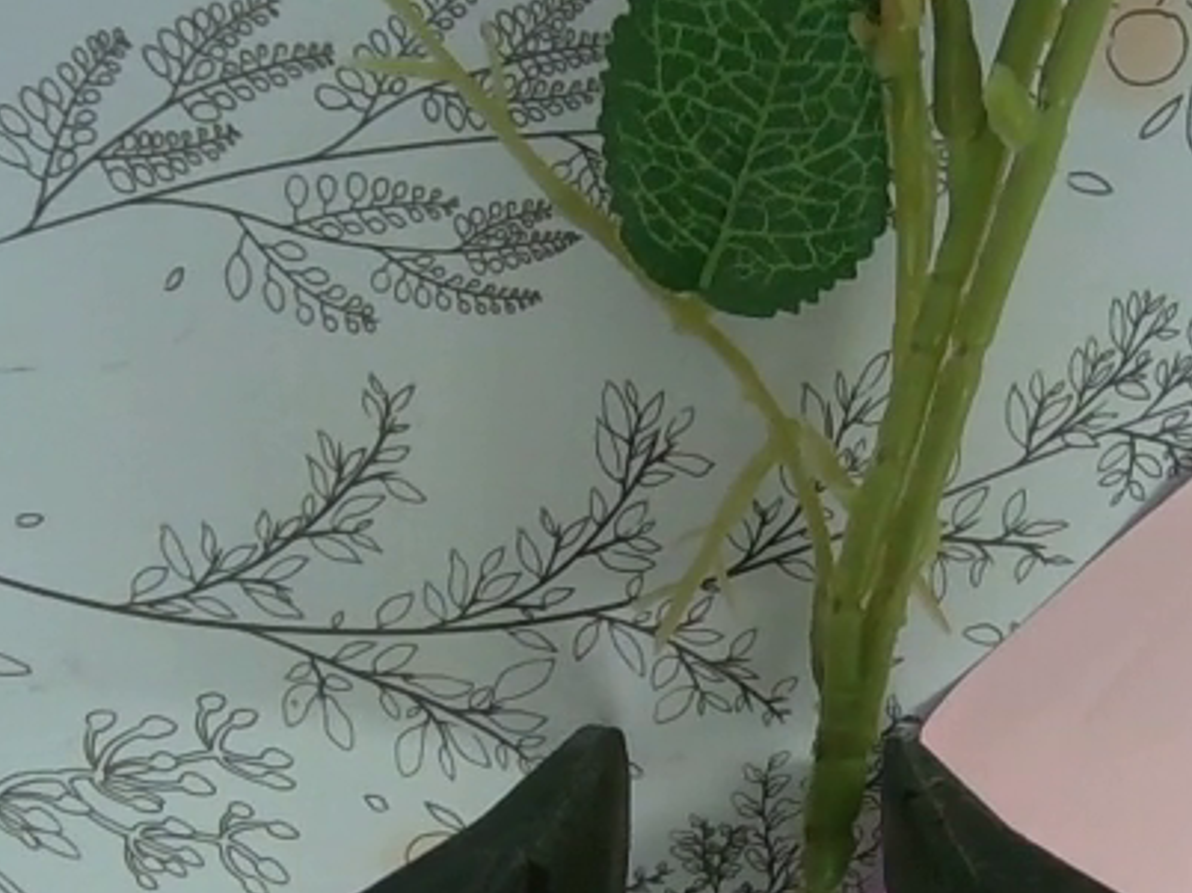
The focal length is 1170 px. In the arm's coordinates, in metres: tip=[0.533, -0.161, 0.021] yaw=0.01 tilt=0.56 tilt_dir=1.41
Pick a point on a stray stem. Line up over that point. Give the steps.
Stray stem: at (837, 787)
Going straight down, the gripper lands at: (748, 744)
Gap right in the image ≈ 0.011 m
Gap up in the image ≈ -0.004 m
Image right, in the arm's axes = (cos(yaw), sin(yaw)) = (cos(0.01), sin(0.01)) = (1.000, 0.010)
Image up, in the arm's axes = (-sin(yaw), cos(yaw)) = (-0.010, 1.000)
Move = gap right × image right + gap up × image up = 0.011 × (1.000, 0.010) + (-0.004) × (-0.010, 1.000) = (0.011, -0.004) m
Target = tip + move = (0.533, -0.161) + (0.011, -0.004) = (0.544, -0.165) m
Length of the move = √(0.011² + (-0.004)²) = 0.012 m
Lined up to begin with (within 0.02 m)? 0.012 < 0.02, so yes
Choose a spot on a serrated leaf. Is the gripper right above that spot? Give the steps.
Serrated leaf: at (754, 105)
Going straight down, the gripper lands at: (748, 744)
Gap right in the image ≈ -0.001 m
Gap up in the image ≈ 0.075 m
Image right, in the arm's axes = (cos(yaw), sin(yaw)) = (cos(0.01), sin(0.01)) = (1.000, 0.010)
Image up, in the arm's axes = (-sin(yaw), cos(yaw)) = (-0.010, 1.000)
Move = gap right × image right + gap up × image up = -0.001 × (1.000, 0.010) + 0.075 × (-0.010, 1.000) = (-0.002, 0.075) m
Target = tip + move = (0.533, -0.161) + (-0.002, 0.075) = (0.531, -0.086) m
Length of the move = √((-0.002)² + 0.075²) = 0.075 m
Lined up (within 0.02 m)? 0.075 ≥ 0.02, so no
